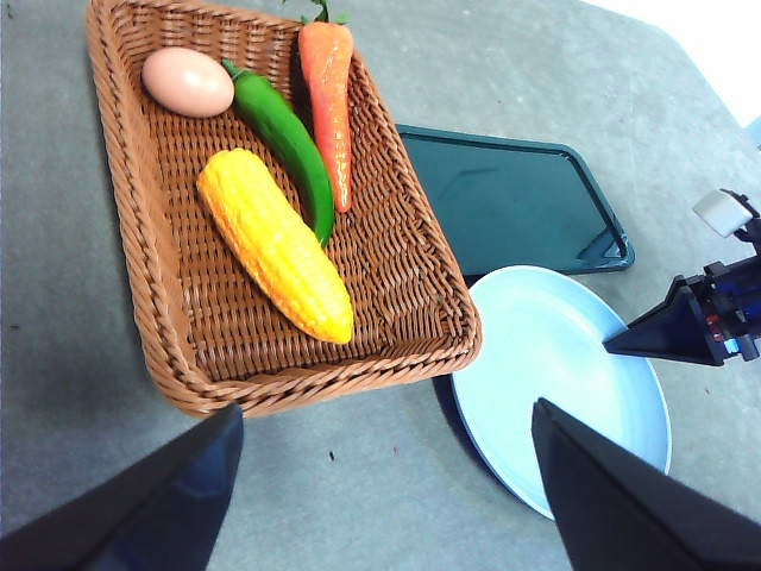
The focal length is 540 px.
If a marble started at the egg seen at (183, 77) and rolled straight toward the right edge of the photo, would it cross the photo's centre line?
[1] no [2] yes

[2]

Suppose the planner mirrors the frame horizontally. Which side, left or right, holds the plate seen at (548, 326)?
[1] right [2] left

[2]

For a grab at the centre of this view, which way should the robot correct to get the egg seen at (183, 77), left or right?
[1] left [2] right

[1]

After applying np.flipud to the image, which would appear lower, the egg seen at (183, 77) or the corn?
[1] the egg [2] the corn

[1]

